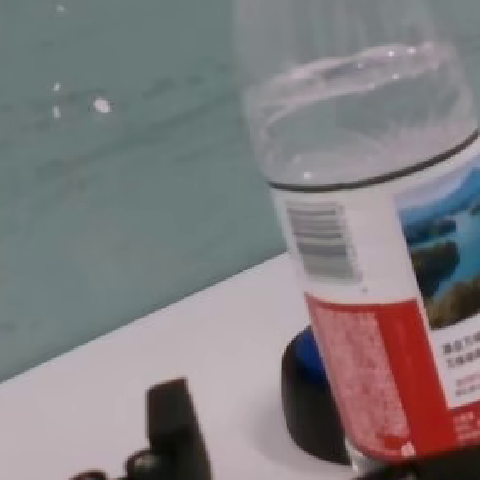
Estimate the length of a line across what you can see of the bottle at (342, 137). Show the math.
True size ≈ 6.2 cm
Opposite edges: (259, 162), (470, 99)
Size in the image = √((470 − 259)² + (162 − 99)²) = 220 px
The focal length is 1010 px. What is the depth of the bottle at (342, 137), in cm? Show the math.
Distance = focal length × true size / size in the image = 1010 × 6.2 / 220 = 28.5 cm
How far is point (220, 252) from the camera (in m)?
0.610
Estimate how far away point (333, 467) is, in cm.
38.4
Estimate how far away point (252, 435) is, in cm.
42.9
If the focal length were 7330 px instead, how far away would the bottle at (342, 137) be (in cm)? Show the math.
Distance = focal length × true size / size in the image = 7330 × 6.2 / 220 = 206.6 cm
